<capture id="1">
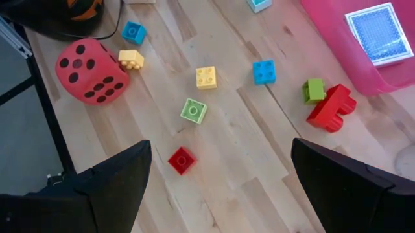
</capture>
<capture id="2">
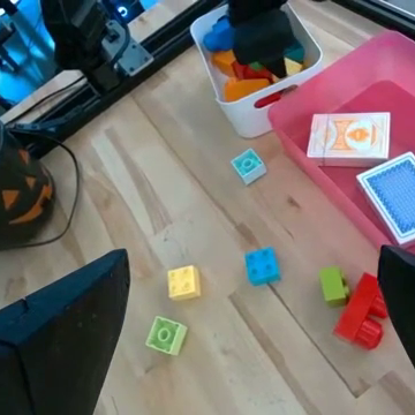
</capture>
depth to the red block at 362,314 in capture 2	34 cm.
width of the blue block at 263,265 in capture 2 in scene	4 cm.
